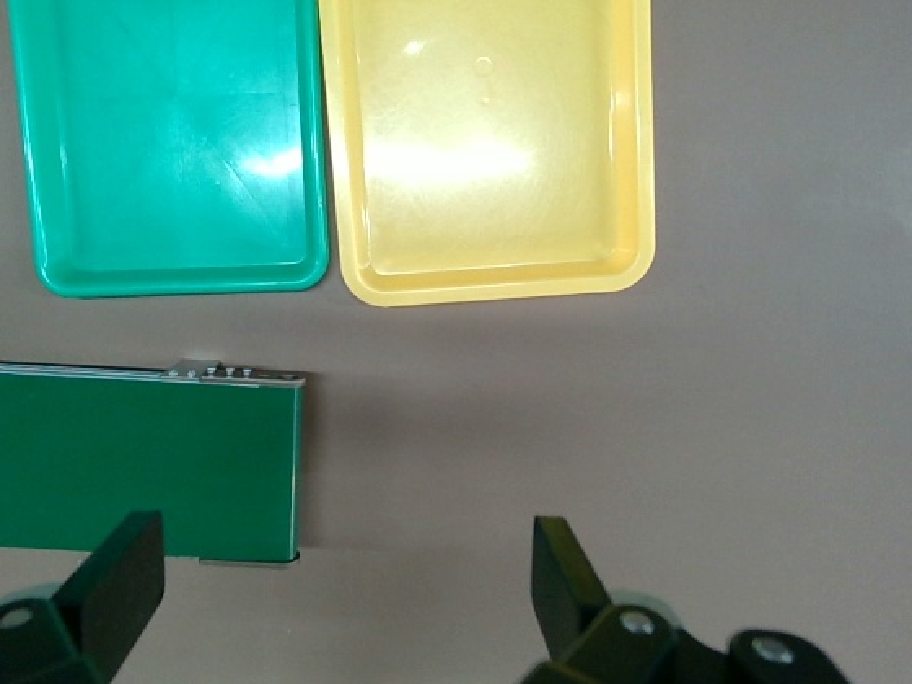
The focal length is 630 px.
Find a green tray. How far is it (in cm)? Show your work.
Location: (165, 26)
Opposite edges: (19, 105), (319, 92)
Apparent span = √((319 − 19)² + (105 − 92)²) = 300 px
Real span ≈ 25.1 cm
Depth = focal length × real span ÷ apparent span = 630 × 25.1 ÷ 300 = 52.7 cm
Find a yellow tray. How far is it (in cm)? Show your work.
Location: (486, 31)
Opposite edges: (330, 108), (650, 100)
Apparent span = √((650 − 330)² + (108 − 100)²) = 320 px
Real span ≈ 26.3 cm
Depth = focal length × real span ÷ apparent span = 630 × 26.3 ÷ 320 = 51.8 cm
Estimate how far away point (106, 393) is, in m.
0.504
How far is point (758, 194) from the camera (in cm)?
54.9
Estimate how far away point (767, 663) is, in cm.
9.3
